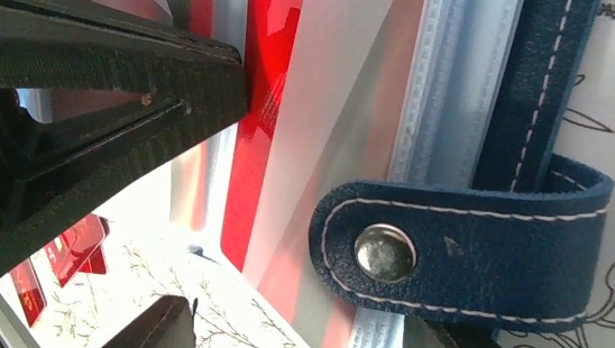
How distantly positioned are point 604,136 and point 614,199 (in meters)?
0.010

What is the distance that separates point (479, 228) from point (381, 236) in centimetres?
1.4

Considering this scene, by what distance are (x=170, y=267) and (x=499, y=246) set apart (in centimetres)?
13.6

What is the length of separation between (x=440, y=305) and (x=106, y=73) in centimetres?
7.7

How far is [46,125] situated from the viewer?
13.0 cm

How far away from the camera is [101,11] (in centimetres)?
10.5

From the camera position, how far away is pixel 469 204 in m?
0.068

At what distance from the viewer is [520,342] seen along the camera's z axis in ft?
0.304

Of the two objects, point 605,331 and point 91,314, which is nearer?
point 605,331

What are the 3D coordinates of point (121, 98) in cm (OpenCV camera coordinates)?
(-4.9, -2.0, 12.5)

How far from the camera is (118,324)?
8.81 inches

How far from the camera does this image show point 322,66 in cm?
9.3

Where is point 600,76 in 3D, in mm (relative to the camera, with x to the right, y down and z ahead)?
(45, -15, 74)

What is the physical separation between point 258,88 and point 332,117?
26mm

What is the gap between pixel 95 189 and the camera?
112 millimetres

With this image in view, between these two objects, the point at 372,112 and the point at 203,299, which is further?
the point at 203,299

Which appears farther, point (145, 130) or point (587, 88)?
point (145, 130)

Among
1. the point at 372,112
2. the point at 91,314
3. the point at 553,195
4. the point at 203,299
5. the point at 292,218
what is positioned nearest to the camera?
the point at 553,195

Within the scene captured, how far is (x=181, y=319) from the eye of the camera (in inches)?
3.45

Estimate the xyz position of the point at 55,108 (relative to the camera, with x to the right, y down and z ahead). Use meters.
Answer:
(-0.071, -0.019, 0.133)

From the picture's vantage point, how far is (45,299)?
0.294 m

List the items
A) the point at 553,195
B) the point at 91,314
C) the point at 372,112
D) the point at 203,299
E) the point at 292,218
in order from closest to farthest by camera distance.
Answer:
1. the point at 553,195
2. the point at 372,112
3. the point at 292,218
4. the point at 203,299
5. the point at 91,314
